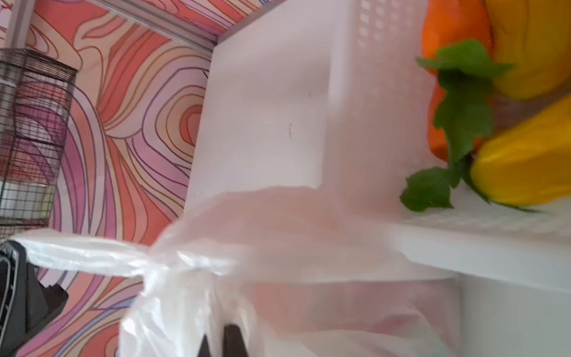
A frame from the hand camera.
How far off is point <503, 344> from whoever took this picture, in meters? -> 0.242
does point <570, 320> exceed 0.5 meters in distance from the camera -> No
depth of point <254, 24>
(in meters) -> 0.579
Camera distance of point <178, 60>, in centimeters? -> 70.0
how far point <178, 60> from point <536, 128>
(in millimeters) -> 674
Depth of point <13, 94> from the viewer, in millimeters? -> 476
